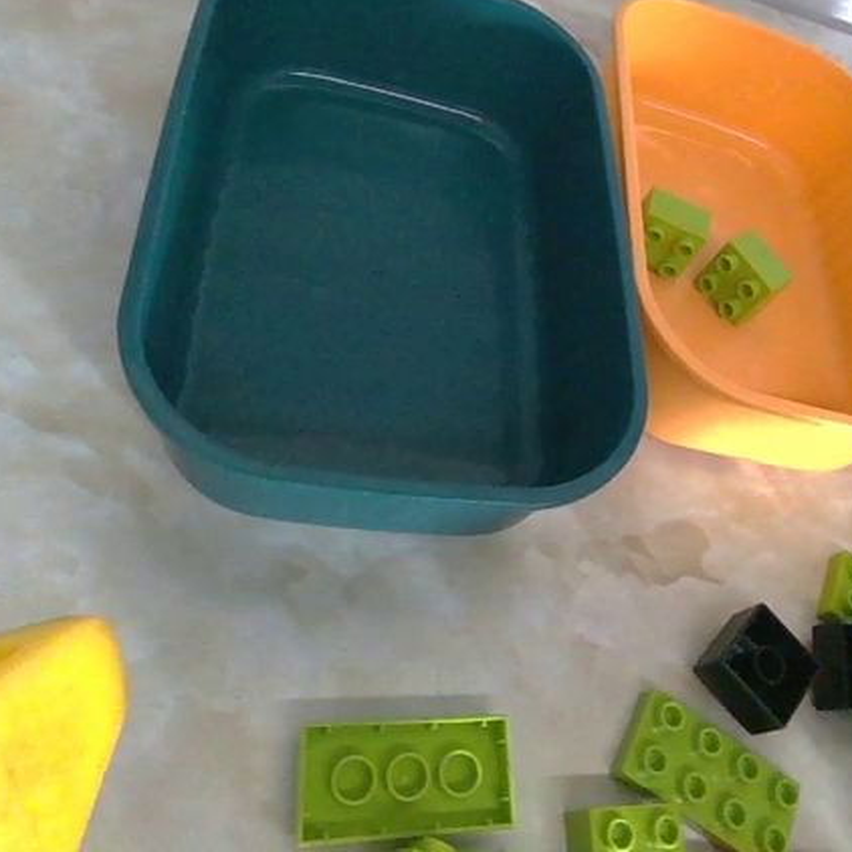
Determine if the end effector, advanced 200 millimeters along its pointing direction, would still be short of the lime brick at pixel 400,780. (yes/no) No
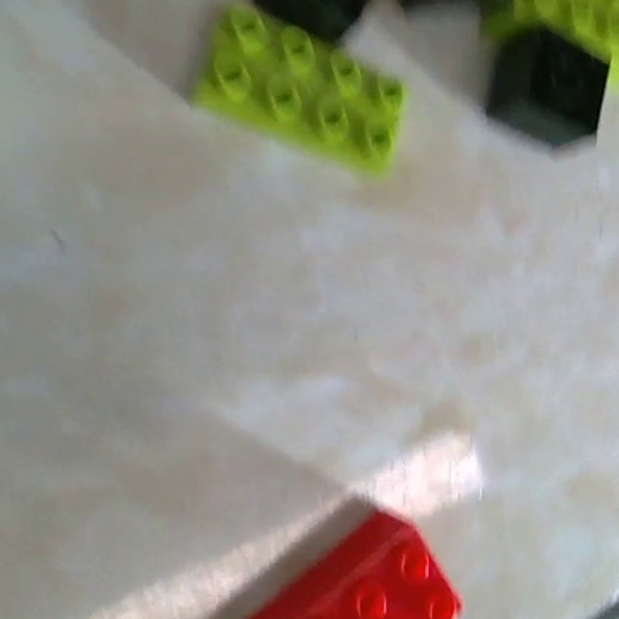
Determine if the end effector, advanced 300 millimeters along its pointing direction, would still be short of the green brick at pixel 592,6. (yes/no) No
